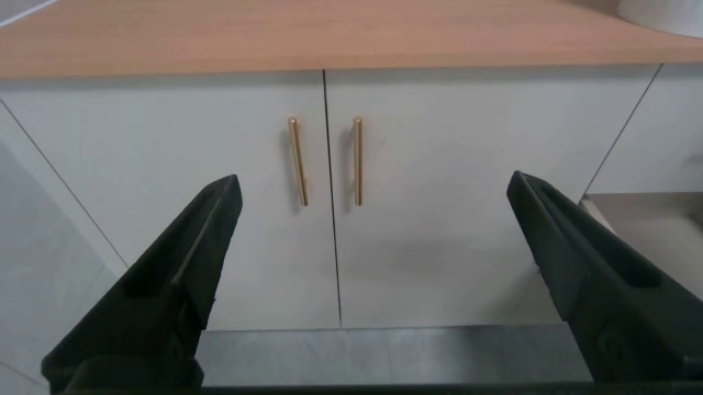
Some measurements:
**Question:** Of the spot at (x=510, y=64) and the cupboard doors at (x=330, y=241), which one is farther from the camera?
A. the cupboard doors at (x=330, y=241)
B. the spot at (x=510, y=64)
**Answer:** A.

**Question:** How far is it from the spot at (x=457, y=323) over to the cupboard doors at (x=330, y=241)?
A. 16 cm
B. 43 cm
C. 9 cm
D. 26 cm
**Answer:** B.

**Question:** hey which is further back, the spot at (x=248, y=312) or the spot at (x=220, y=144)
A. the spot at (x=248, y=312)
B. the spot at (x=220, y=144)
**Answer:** A.

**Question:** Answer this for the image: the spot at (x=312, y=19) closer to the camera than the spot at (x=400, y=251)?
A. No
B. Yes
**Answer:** B.

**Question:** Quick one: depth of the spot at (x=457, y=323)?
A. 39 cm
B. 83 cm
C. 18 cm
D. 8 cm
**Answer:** B.

